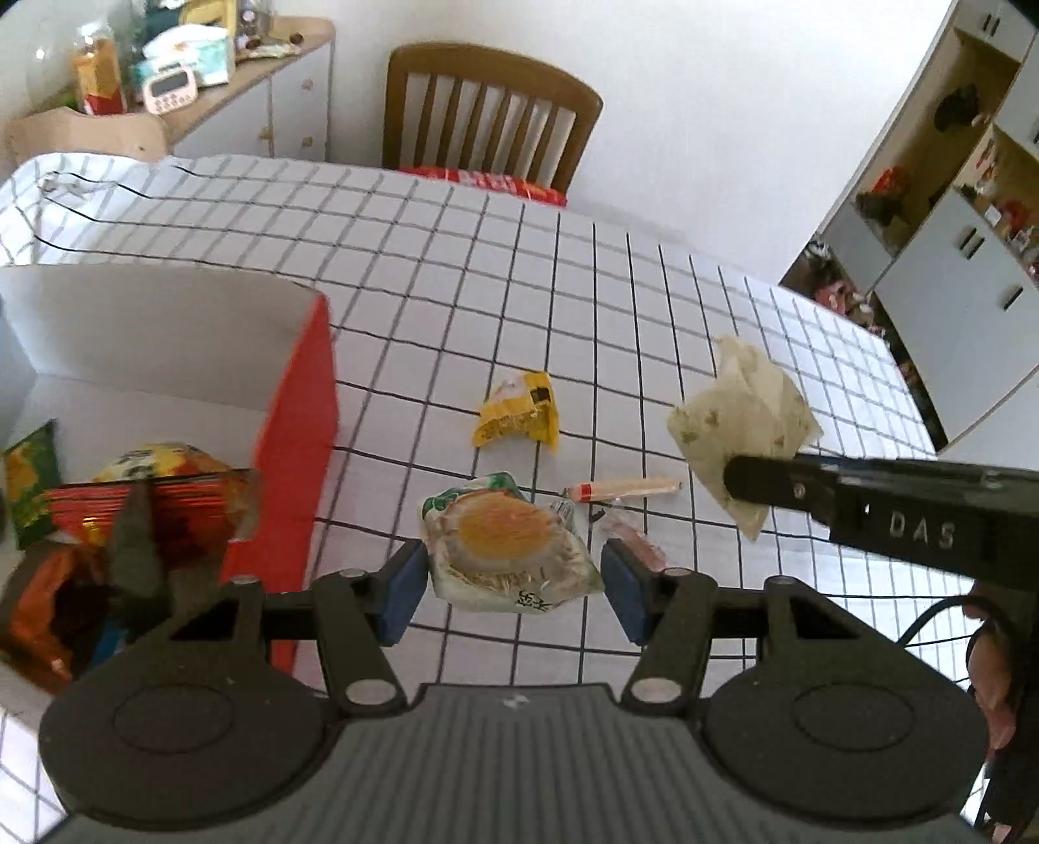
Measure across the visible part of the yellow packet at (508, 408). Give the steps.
Real size ≈ 4.7 cm
Edges: (481, 407), (557, 411)
Apparent size = sqrt((557 - 481)^2 + (411 - 407)^2) = 76 px
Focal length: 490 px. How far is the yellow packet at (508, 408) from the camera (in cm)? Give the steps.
Depth = focal length * real size / apparent size = 490 * 4.7 / 76 = 30.3 cm
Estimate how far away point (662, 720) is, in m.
0.053
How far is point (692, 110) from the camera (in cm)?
84.8
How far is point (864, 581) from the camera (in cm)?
31.9
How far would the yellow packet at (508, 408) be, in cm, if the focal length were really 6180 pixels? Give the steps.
Depth = focal length * real size / apparent size = 6180 * 4.7 / 76 = 382.2 cm
